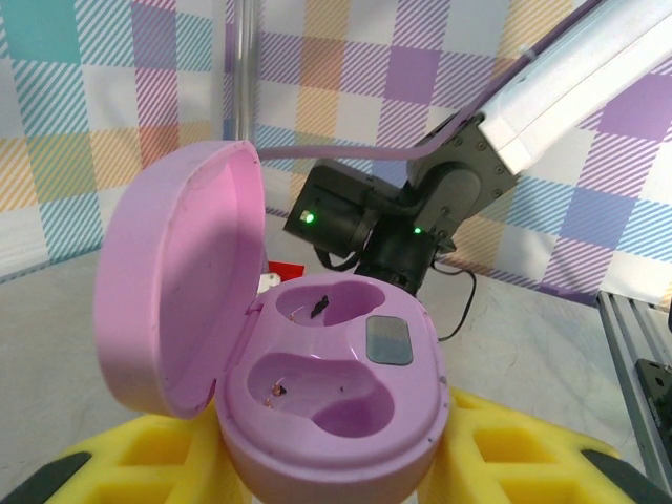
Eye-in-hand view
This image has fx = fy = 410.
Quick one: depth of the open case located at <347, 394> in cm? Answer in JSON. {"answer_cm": 7.0}
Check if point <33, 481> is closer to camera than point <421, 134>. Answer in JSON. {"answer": true}
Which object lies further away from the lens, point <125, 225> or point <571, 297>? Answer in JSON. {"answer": "point <571, 297>"}
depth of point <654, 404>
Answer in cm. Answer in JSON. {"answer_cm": 43.2}
